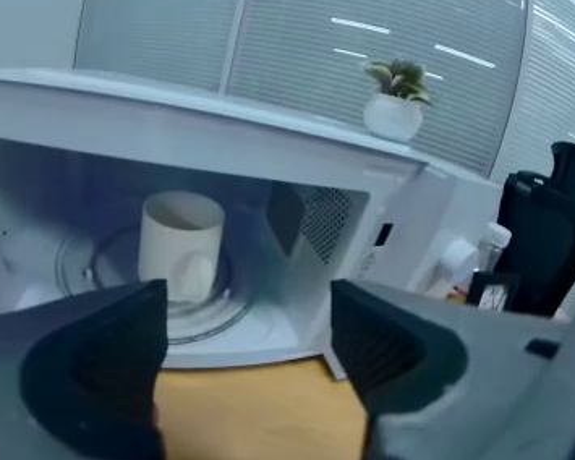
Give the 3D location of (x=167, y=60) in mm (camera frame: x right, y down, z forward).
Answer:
(-522, -719, 808)

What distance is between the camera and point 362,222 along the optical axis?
0.610ft

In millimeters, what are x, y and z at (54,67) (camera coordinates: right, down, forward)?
(-1343, -846, 809)

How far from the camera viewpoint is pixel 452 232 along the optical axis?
0.18m

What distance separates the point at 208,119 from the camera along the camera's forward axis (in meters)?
0.11

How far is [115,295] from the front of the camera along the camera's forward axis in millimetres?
72

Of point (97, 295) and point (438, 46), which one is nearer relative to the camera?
point (97, 295)

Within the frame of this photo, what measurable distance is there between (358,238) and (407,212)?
0.146 ft

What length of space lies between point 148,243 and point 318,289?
0.16 m

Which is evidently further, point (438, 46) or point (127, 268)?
point (438, 46)

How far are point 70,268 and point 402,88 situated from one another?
0.40 metres

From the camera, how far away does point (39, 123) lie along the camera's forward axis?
7.7 cm

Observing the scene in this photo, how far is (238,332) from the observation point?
0.818 feet

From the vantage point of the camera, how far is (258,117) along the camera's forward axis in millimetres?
116

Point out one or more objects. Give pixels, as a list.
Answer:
- glass turntable [107,276]

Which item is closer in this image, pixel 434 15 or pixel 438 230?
pixel 438 230

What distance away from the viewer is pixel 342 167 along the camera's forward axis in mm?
152

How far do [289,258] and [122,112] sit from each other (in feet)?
0.74
